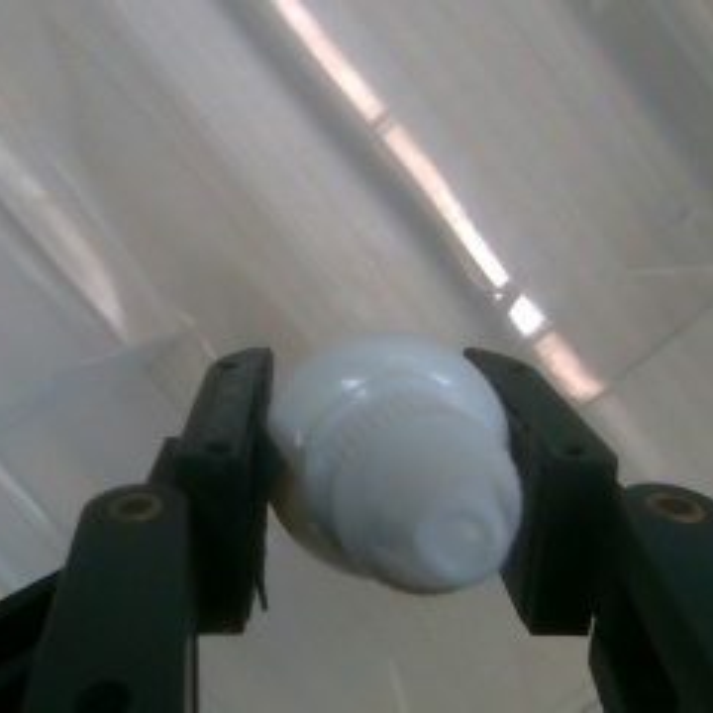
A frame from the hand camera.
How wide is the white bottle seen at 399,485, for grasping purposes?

27 mm

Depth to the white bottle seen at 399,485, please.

67 mm

